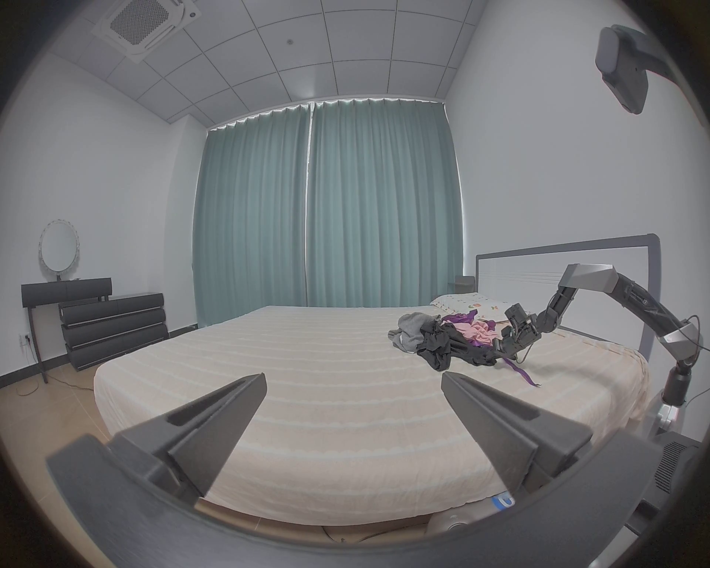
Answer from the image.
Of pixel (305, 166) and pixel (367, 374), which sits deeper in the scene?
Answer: Pixel (305, 166).
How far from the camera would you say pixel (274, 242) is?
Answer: 2.00 m.
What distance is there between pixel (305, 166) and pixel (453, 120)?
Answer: 1.83 m.
